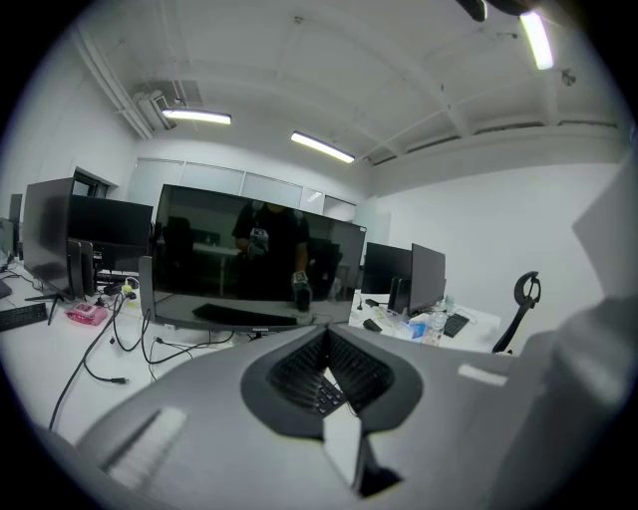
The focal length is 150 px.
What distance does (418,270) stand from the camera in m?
0.71

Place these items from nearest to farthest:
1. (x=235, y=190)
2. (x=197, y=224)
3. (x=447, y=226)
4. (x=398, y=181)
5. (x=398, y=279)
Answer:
(x=197, y=224) → (x=398, y=279) → (x=447, y=226) → (x=235, y=190) → (x=398, y=181)

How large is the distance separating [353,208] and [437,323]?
3.41 metres

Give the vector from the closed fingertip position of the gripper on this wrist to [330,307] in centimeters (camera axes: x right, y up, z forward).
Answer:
(2.3, -12.7, 36.9)

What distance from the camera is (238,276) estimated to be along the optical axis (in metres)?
0.35

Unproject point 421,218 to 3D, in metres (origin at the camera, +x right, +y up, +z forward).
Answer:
(1.716, 0.591, 2.262)

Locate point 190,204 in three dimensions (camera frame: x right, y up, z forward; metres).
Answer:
(-0.308, 0.115, 0.279)

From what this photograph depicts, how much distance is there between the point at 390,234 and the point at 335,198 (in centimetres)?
142.6

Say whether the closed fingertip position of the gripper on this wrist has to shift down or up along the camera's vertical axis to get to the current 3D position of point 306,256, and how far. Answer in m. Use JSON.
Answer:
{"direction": "up", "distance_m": 0.043}

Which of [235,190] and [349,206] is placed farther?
[349,206]

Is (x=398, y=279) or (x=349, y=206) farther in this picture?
(x=349, y=206)

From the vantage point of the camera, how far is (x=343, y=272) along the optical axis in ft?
1.58

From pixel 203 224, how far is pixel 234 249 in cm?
9.6

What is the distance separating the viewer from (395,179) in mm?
2841

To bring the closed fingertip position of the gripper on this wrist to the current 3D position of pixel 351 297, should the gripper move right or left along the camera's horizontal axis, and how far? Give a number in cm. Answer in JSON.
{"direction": "right", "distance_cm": 10.0}

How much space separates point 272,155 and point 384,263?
9.298 ft

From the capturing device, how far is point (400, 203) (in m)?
2.69

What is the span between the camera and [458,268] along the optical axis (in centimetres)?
165.5

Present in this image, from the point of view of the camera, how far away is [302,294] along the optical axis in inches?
16.86

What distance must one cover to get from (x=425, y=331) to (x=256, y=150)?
3.37 metres

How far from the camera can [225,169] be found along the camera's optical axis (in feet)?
7.27

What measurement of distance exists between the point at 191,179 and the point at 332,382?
3257mm

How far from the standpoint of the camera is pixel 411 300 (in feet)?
2.21

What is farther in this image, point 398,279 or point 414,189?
point 414,189

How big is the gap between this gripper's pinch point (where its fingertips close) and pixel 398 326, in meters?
0.82

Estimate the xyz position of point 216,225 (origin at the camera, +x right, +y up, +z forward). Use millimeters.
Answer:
(-248, 65, 312)

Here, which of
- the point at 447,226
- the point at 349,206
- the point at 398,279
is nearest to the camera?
the point at 398,279
